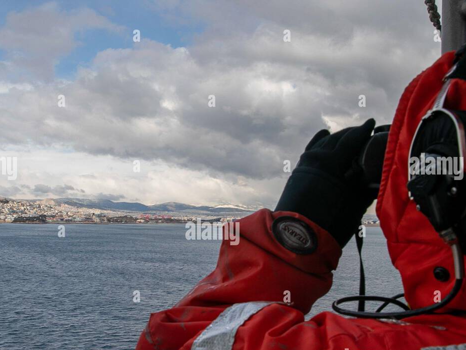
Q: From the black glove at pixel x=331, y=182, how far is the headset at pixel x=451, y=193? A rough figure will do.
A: 22 cm
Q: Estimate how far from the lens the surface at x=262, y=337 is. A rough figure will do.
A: 56 cm
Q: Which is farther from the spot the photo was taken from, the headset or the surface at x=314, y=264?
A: the surface at x=314, y=264
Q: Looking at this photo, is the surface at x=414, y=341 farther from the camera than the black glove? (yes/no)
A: no
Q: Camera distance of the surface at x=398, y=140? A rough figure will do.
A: 57 cm
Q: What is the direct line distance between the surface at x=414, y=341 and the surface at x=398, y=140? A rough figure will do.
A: 17 cm
